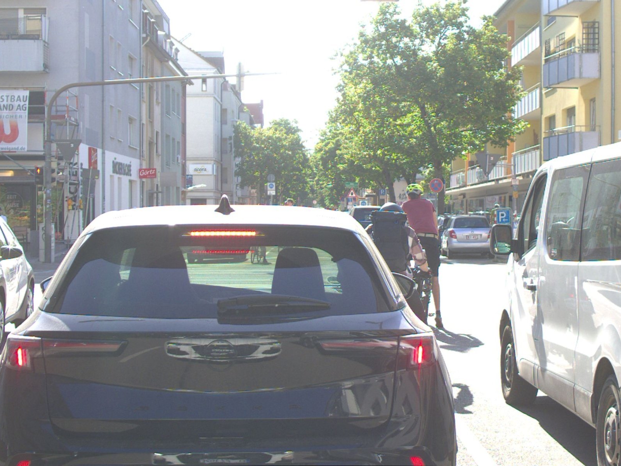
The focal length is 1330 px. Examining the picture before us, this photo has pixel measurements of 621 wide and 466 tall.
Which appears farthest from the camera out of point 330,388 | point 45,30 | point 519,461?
point 45,30

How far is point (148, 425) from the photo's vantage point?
4.51 meters

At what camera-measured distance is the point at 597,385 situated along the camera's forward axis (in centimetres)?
758

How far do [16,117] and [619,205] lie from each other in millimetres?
39187

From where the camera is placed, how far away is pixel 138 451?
4601 millimetres

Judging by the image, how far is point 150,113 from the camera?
62.7 meters

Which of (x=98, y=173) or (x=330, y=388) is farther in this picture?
(x=98, y=173)

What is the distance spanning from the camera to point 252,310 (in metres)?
4.68

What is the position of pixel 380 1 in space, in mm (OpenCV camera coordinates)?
(2475, -8085, 46799)

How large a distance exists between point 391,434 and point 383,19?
172 feet

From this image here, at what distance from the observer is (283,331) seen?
4.71m

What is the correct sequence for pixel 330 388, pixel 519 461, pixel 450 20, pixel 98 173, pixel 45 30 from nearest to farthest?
pixel 330 388 → pixel 519 461 → pixel 98 173 → pixel 45 30 → pixel 450 20

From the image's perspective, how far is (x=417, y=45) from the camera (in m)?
57.7

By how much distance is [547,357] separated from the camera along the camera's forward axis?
920 centimetres

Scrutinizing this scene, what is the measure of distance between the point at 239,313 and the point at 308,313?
0.27 m

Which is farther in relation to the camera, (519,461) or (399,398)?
(519,461)

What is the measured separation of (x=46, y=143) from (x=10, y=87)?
9.76ft

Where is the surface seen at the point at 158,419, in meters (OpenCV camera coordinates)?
(-0.52, 0.63, 4.55)

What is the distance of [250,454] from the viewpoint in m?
4.64

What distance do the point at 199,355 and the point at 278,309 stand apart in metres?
0.36

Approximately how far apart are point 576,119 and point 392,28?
8.64 metres

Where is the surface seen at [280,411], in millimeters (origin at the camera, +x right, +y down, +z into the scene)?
(-104, 614, 4611)
